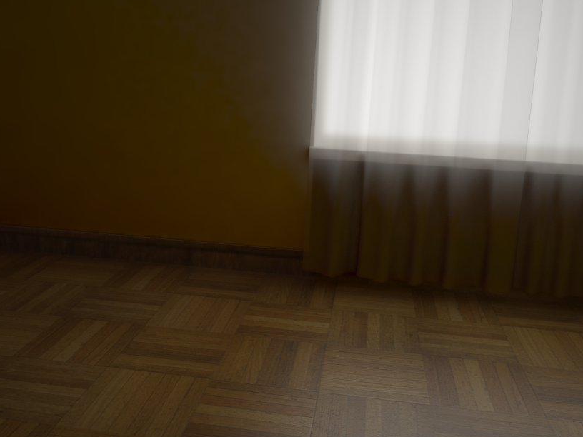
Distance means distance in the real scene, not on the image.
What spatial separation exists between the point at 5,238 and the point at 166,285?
0.77 meters

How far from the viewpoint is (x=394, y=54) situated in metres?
2.03

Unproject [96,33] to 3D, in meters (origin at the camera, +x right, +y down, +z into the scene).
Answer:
(-0.72, -0.68, 2.24)

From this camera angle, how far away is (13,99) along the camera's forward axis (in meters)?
2.34

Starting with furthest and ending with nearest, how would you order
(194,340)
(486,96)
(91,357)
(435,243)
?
1. (435,243)
2. (486,96)
3. (194,340)
4. (91,357)

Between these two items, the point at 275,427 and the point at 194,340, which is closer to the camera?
the point at 275,427

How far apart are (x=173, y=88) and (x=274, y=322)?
0.92 meters

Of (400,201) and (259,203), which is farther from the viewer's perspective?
(259,203)

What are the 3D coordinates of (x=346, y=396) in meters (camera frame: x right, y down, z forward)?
(0.13, 0.41, 1.54)

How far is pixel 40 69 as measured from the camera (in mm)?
2303

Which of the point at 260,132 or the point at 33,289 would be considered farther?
the point at 260,132

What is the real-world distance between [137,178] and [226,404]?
1126 mm

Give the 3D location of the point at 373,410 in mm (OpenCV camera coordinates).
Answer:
(184, 428, 1488)

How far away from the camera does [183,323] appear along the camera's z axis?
1888 millimetres

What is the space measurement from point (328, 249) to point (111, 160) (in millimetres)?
875

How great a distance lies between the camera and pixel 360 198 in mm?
2213

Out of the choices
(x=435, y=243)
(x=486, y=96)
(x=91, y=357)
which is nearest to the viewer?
(x=91, y=357)

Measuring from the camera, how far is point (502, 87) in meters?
2.04

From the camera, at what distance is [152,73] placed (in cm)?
225

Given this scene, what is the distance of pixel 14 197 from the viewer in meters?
2.44

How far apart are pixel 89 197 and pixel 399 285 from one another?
120cm

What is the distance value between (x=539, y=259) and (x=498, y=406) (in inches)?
29.8

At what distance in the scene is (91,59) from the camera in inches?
89.3
